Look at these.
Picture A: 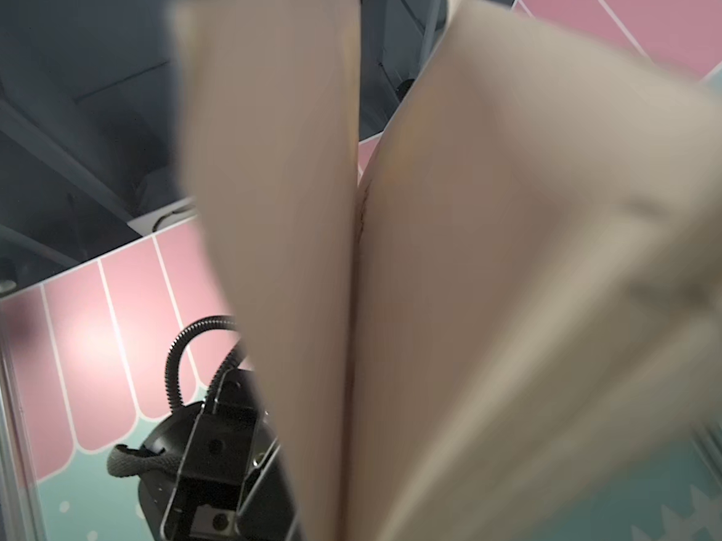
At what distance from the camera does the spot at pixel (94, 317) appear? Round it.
Approximately 0.75 meters
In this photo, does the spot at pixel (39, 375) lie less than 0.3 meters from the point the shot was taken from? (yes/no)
No
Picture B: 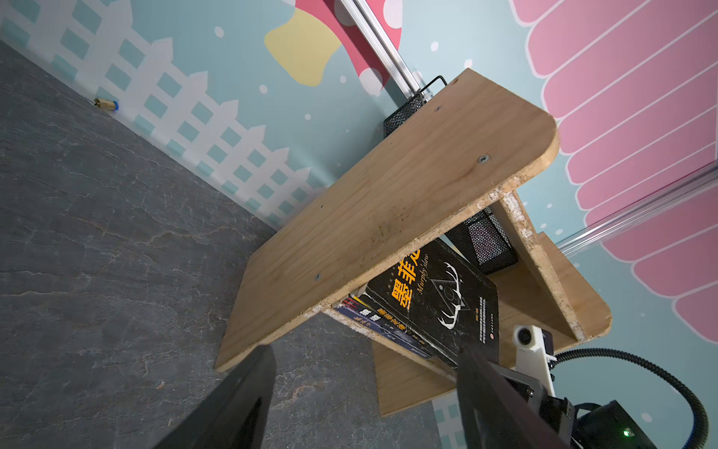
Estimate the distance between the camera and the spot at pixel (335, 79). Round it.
Approximately 0.47 meters
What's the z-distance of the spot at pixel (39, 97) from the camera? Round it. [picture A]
Approximately 2.27 meters
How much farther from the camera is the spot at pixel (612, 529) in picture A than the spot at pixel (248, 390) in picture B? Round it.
0.59 meters
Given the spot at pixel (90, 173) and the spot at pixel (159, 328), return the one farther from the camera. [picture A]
The spot at pixel (90, 173)
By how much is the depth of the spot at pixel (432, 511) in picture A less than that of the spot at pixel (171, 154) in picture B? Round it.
0.44 meters
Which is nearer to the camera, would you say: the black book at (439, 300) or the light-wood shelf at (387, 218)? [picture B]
The light-wood shelf
